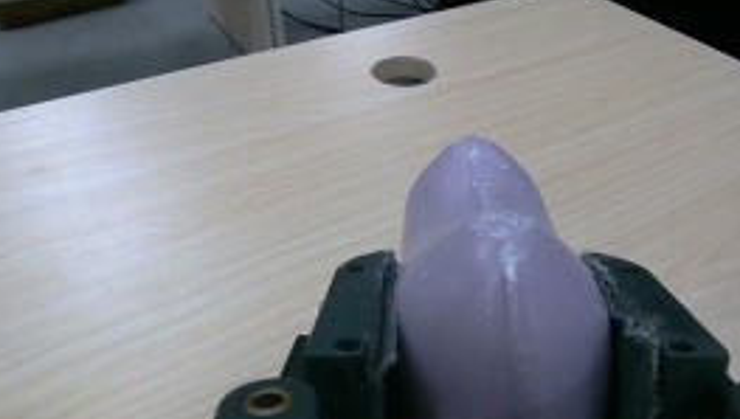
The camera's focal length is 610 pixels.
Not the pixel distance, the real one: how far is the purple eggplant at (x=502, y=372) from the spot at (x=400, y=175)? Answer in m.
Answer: ~0.303 m
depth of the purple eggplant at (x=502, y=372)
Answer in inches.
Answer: ~2.7 in
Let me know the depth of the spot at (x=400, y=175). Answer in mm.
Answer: ~371 mm
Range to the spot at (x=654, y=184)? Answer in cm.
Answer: ~36.5 cm
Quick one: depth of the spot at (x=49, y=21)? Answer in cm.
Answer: ~221.6 cm
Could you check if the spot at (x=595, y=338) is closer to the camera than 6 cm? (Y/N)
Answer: N
